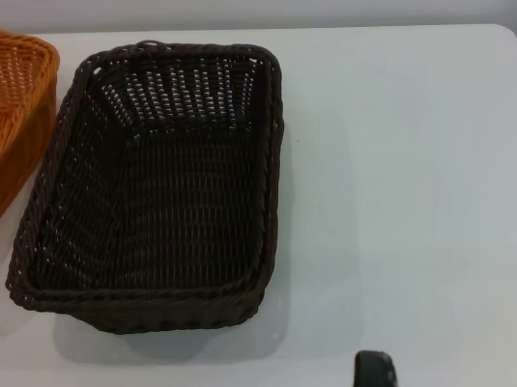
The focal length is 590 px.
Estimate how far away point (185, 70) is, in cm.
59.0
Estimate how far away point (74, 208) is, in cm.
51.0
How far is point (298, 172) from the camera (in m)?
0.586
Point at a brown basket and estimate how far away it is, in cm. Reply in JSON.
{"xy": [147, 234], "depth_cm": 54.9}
